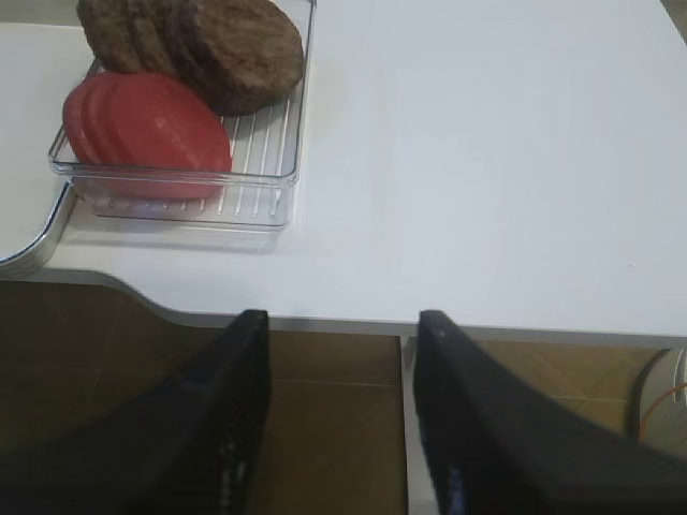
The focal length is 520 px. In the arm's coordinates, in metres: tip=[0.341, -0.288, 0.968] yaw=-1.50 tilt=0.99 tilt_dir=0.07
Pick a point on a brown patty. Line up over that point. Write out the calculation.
Brown patty: at (103, 18)
Where the gripper would land: (343, 482)
Gap right in the image ≈ -0.150 m
Gap up in the image ≈ 0.255 m
Image right, in the arm's axes = (cos(yaw), sin(yaw)) = (cos(-1.50), sin(-1.50)) = (0.071, -0.997)
Image up, in the arm's axes = (-sin(yaw), cos(yaw)) = (0.997, 0.071)
Move = gap right × image right + gap up × image up = -0.150 × (0.071, -0.997) + 0.255 × (0.997, 0.071) = (0.244, 0.168) m
New position = tip + move = (0.341, -0.288) + (0.244, 0.168) = (0.585, -0.120) m
Distance to move = √(0.244² + 0.168²) = 0.296 m
Lined up before the move (within 0.02 m)? 0.296 ≥ 0.02, so no
